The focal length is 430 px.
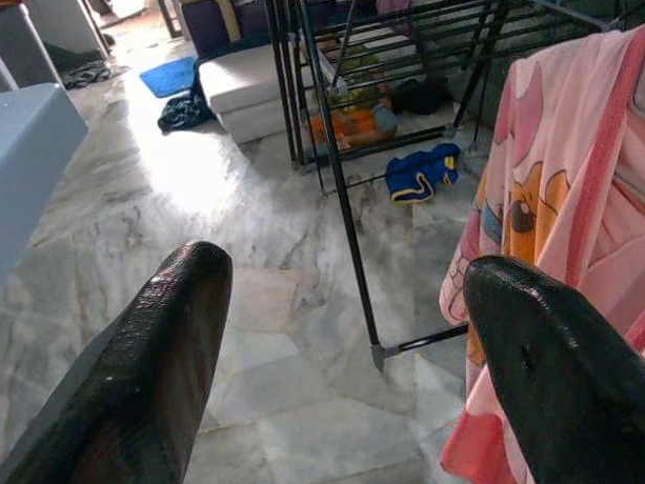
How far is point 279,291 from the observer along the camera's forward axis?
1080 mm

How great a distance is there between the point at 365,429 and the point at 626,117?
0.714 metres

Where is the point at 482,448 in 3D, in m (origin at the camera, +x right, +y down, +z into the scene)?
(0.176, 0.227, 0.468)

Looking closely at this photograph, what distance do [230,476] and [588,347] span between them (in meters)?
0.858

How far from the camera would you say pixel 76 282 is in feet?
3.959

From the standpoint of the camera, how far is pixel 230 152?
1.609m

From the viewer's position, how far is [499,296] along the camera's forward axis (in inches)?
3.38

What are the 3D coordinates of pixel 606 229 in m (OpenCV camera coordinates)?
(0.182, -0.008, 0.273)

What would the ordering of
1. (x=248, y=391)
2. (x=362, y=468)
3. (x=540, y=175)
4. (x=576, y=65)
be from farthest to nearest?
1. (x=248, y=391)
2. (x=362, y=468)
3. (x=540, y=175)
4. (x=576, y=65)

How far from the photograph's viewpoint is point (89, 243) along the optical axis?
132.8 cm

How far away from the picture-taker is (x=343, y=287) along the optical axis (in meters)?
1.060

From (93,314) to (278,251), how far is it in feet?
1.666

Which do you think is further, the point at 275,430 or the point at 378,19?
the point at 378,19

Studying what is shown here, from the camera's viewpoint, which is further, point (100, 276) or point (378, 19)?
point (100, 276)

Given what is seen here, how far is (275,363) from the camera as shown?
93.5cm

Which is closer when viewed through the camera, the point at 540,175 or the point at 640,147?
the point at 640,147

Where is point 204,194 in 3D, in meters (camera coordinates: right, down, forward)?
(-0.394, -0.161, 1.436)

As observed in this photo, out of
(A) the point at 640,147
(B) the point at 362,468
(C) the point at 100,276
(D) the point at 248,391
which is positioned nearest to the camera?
(A) the point at 640,147

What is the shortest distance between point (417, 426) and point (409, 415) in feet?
0.082

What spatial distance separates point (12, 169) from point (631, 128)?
1.304 feet

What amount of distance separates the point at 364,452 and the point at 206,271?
800 mm

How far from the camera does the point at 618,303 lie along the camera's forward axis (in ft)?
0.896

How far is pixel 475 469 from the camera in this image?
0.494 metres
